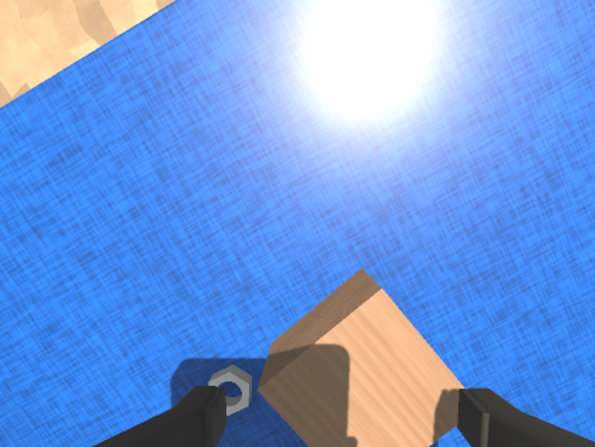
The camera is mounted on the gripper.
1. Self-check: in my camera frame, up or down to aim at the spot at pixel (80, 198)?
Up
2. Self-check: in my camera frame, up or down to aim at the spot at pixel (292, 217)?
Up
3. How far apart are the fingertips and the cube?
14 millimetres
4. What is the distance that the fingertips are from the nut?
75 millimetres
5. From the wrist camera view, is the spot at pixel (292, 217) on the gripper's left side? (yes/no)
Yes
